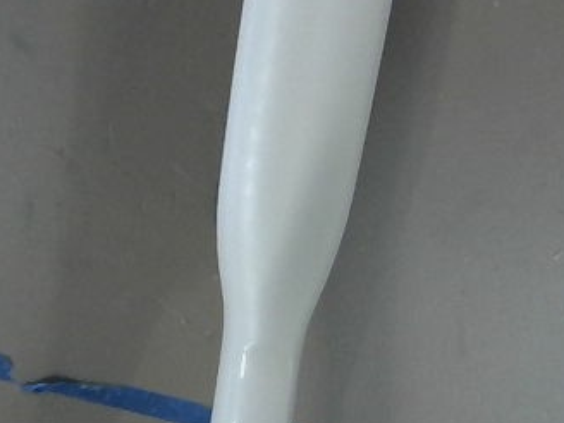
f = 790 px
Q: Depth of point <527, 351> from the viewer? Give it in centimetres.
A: 31
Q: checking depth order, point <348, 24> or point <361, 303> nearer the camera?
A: point <348, 24>
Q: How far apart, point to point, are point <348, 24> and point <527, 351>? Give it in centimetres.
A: 16
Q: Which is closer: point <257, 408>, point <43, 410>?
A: point <257, 408>
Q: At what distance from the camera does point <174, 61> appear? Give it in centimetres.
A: 26
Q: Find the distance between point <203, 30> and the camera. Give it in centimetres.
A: 26
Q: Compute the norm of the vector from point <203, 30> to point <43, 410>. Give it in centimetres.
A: 15
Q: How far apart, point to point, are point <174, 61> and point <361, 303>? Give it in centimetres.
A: 11
